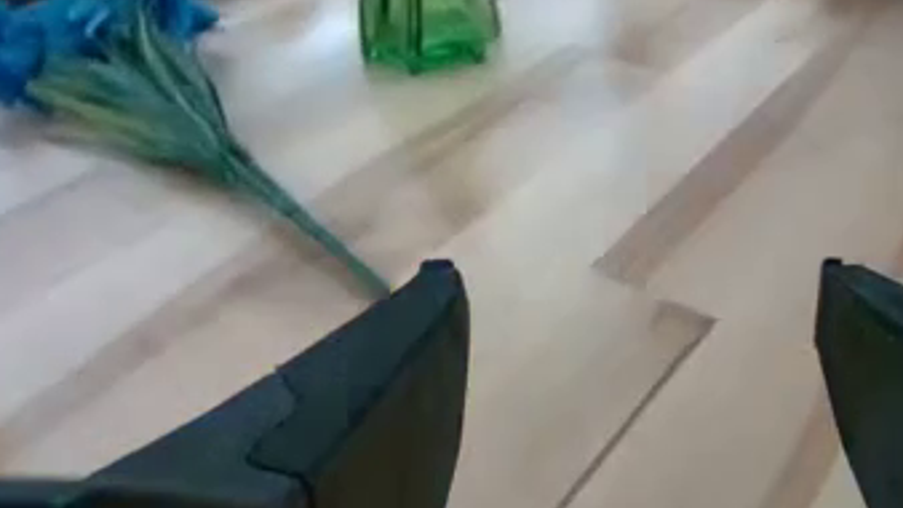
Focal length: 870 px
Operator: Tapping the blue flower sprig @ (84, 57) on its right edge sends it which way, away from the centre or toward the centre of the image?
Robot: Away from the centre.
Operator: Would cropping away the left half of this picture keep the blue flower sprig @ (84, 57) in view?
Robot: No.
